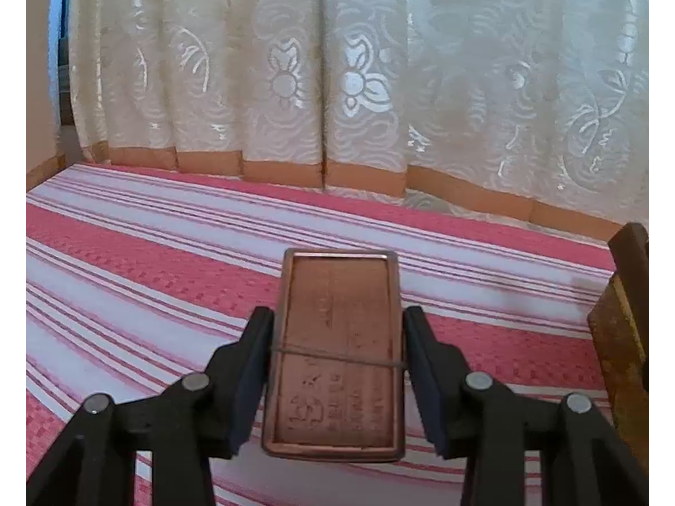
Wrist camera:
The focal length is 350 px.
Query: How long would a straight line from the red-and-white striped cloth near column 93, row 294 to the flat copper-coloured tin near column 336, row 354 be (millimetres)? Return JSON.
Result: {"estimate_mm": 212}
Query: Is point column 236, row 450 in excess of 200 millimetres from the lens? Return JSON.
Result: {"estimate": false}
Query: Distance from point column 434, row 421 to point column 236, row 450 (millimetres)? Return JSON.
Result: {"estimate_mm": 48}
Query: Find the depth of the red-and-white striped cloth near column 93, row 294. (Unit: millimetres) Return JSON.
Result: {"estimate_mm": 212}
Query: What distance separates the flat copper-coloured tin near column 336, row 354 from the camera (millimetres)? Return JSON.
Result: {"estimate_mm": 104}
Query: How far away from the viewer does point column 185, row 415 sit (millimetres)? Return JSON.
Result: {"estimate_mm": 66}
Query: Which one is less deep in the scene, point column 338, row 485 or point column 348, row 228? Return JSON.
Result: {"estimate": "point column 338, row 485"}
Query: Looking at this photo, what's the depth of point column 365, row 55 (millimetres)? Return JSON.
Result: {"estimate_mm": 280}
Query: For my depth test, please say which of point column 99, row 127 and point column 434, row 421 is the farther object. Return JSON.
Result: {"estimate": "point column 99, row 127"}
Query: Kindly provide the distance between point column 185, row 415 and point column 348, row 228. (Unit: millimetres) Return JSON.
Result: {"estimate_mm": 273}
